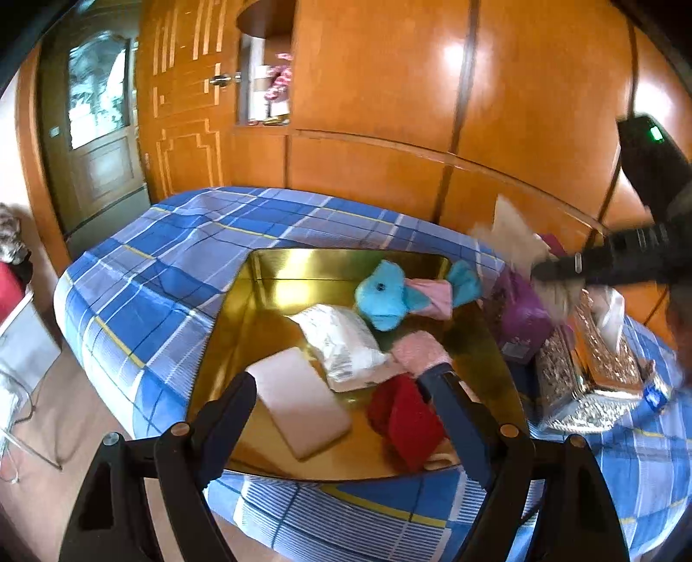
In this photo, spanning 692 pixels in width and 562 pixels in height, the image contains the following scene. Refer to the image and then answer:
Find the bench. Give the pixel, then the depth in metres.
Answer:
(182, 242), 0.427 metres

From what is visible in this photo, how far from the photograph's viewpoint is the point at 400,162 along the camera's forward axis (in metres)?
0.508

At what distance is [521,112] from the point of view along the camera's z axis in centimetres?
33.0

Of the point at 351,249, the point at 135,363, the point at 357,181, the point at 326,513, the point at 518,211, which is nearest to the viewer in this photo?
the point at 326,513

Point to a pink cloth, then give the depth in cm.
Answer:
(433, 294), 28.2 cm

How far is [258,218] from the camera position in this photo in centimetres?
50.8

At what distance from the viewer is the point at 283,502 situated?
16.7cm

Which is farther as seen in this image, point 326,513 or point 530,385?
point 530,385

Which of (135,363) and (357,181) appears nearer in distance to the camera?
(135,363)

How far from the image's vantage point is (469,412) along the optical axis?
8.0 centimetres

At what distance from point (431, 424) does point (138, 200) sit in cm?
346.1

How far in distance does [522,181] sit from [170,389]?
2.220 ft

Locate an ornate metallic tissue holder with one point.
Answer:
[593, 381]

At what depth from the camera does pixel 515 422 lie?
0.587 ft

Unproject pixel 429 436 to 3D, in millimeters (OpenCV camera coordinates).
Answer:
(67, 105, 181)

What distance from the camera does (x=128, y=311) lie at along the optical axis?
293 millimetres

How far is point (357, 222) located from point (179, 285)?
348 mm

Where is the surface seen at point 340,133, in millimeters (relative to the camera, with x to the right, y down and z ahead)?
(-7, -378, 514)

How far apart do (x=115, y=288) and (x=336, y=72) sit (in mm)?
608

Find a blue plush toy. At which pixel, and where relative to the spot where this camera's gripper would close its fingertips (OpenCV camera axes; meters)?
[383,296], offset (0.043, -0.040, 0.153)

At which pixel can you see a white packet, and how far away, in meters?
[342, 346], 0.239 meters

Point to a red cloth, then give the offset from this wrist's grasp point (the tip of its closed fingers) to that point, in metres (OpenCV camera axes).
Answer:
(402,419), offset (0.048, 0.061, 0.066)

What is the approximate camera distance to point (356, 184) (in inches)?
22.88
